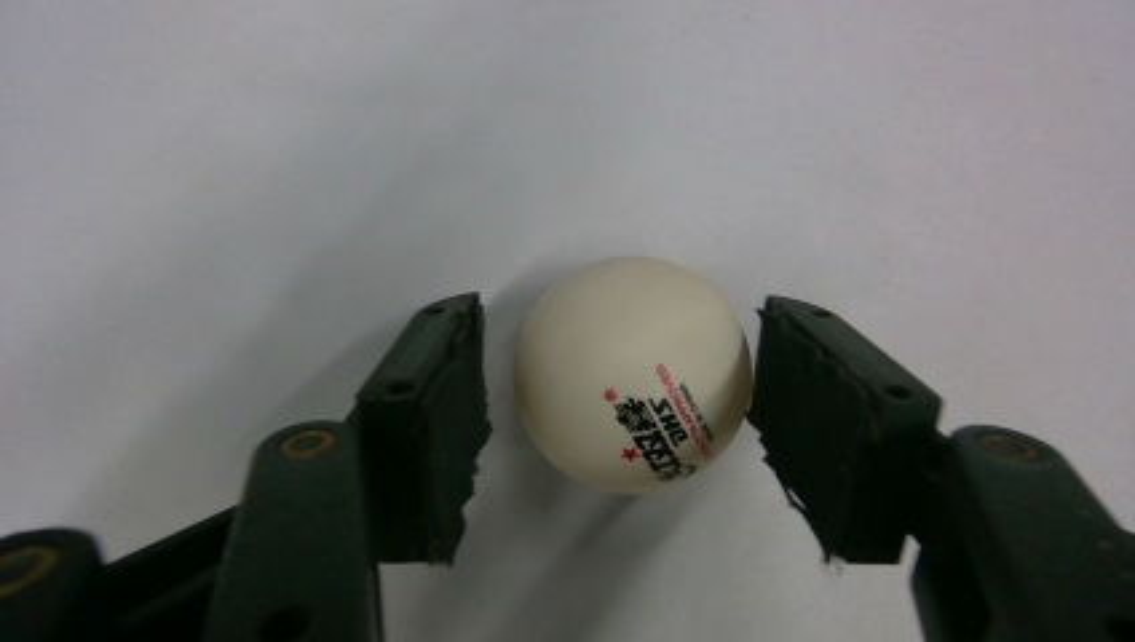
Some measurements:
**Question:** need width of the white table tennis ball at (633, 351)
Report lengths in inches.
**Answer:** Around 1.4 in.

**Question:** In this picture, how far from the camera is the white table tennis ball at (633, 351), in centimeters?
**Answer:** Around 8.2 cm.

